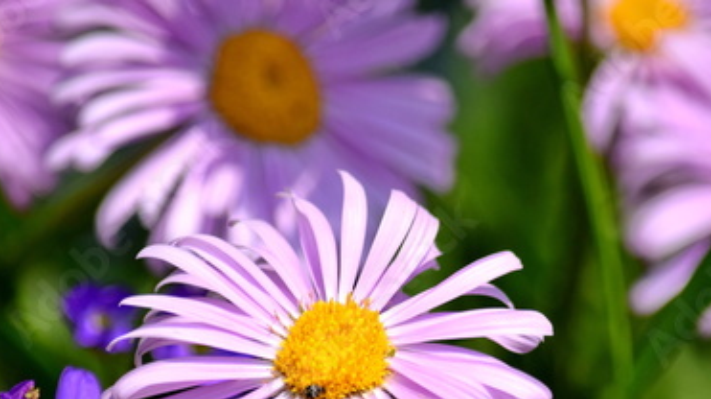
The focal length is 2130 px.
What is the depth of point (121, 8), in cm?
35.3
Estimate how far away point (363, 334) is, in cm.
25.2
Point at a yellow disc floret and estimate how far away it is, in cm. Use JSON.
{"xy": [334, 352], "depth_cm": 25.0}
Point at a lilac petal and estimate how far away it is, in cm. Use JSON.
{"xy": [476, 327], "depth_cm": 25.0}
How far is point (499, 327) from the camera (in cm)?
24.7
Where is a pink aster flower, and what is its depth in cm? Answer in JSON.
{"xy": [332, 382], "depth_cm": 24.8}
